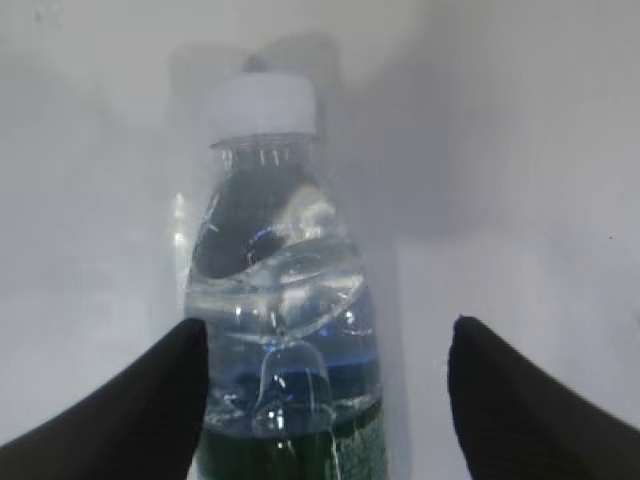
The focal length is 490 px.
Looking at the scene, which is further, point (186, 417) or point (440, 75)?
point (440, 75)

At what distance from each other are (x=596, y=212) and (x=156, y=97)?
17.1 centimetres

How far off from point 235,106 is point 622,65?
152 mm

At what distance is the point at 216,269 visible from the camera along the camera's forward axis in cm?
13.5

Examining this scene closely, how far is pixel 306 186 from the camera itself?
0.465ft

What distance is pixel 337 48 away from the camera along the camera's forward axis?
17.7 centimetres

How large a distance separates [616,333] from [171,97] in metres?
0.194

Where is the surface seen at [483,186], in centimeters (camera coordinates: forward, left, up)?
(18.7, -6.2, 1.4)

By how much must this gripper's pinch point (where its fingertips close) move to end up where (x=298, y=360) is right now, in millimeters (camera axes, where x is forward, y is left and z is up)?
(11, 8, -5)

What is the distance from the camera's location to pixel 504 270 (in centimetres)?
19.2

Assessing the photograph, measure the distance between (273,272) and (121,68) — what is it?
94 mm

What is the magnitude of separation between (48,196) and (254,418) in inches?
4.15

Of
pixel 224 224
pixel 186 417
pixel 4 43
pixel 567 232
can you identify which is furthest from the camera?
pixel 567 232

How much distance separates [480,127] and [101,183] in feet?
0.455

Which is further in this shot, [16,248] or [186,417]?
[16,248]

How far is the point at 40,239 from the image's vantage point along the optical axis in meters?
0.171

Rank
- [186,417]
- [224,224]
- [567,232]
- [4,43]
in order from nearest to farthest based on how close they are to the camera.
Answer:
[186,417], [224,224], [4,43], [567,232]

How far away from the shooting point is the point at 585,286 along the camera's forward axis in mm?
196

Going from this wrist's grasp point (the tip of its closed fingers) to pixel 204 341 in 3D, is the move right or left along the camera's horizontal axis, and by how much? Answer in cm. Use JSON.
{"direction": "left", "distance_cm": 2.9}

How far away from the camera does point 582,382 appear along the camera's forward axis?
19.9cm

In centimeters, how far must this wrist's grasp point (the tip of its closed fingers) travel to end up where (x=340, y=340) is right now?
1.7

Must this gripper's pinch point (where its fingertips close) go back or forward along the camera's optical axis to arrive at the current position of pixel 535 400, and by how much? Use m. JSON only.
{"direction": "back", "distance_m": 0.038}

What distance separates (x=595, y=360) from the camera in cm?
19.9

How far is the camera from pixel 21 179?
16.9 cm

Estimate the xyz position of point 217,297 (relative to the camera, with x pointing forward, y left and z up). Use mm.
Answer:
(134, 28, -20)

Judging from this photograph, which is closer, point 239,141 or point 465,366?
point 465,366

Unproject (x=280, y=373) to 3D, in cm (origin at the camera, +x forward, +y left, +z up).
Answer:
(13.0, 1.1, -3.9)
